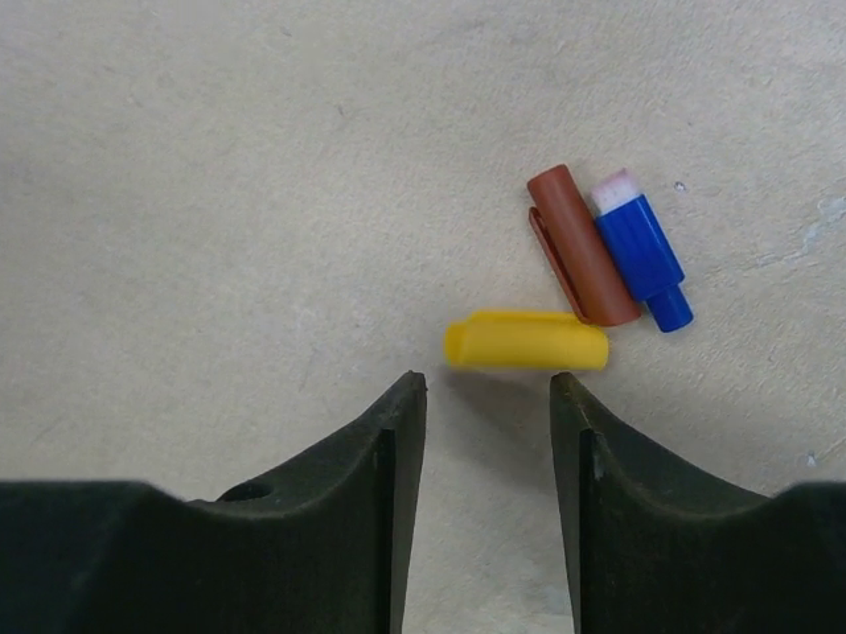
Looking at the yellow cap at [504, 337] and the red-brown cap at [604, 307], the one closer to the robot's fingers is the yellow cap.
